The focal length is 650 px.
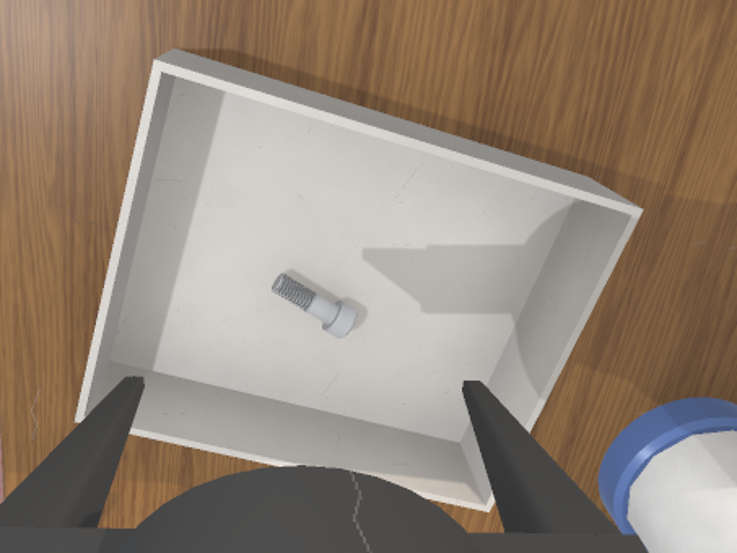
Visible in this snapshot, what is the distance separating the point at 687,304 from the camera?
0.330 m

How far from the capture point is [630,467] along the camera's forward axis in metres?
0.343

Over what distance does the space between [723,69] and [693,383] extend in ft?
0.511

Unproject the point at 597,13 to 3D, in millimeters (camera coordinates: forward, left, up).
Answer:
(269, -92, 106)

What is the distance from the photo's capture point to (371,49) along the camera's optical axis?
0.262 meters

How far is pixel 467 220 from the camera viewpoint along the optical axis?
0.294 m

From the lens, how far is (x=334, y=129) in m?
0.270

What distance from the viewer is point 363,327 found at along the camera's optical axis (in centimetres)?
30.9

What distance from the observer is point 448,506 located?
36.4 centimetres

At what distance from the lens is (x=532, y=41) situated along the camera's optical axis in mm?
269

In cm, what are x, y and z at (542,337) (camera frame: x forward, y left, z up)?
(29.3, -7.5, -2.6)

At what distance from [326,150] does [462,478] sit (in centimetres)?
16.5
